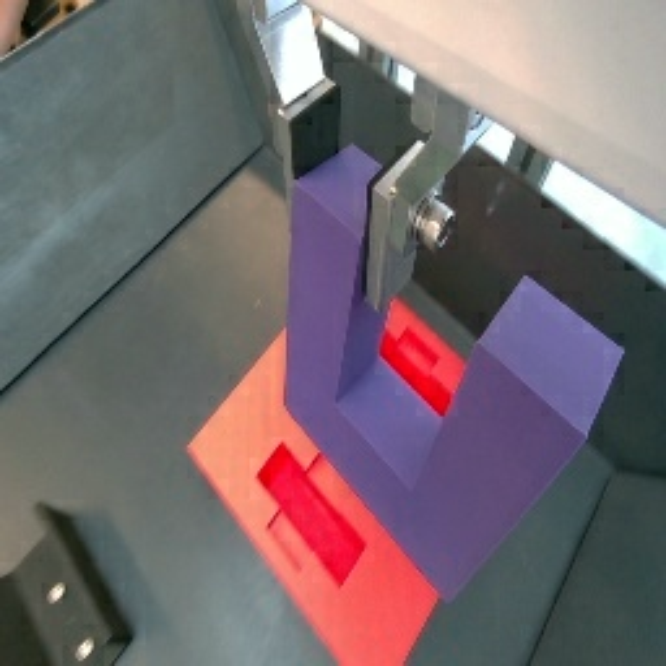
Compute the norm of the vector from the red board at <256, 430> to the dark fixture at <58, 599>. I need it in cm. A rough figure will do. It's about 22 cm.
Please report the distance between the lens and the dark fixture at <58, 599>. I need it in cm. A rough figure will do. Roughly 37 cm.
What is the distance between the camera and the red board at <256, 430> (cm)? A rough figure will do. It's 39 cm away.
